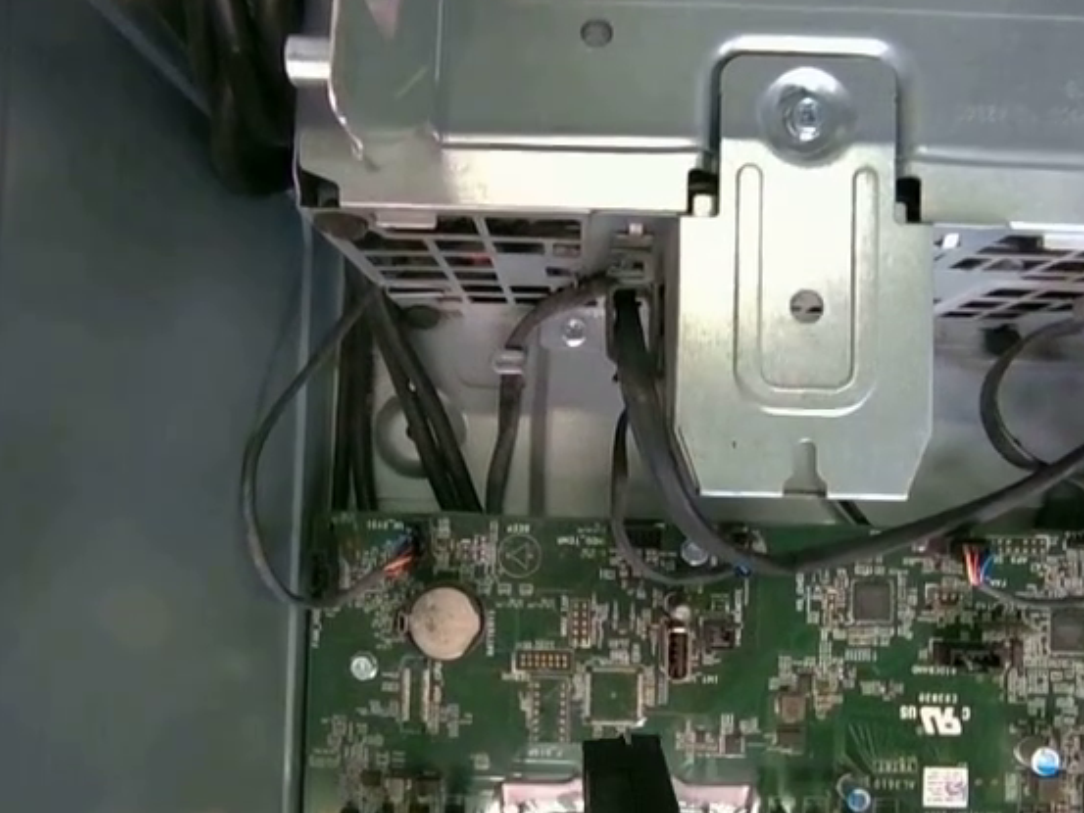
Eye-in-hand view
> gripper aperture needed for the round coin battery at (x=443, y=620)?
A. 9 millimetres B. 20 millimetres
B. 20 millimetres
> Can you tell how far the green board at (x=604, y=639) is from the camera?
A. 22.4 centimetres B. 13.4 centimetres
A. 22.4 centimetres
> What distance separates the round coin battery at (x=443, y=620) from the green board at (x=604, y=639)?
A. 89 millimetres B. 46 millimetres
B. 46 millimetres
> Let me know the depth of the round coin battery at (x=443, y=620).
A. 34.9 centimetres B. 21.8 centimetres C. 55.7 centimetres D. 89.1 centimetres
B. 21.8 centimetres
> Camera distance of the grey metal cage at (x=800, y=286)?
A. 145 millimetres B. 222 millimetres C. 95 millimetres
A. 145 millimetres
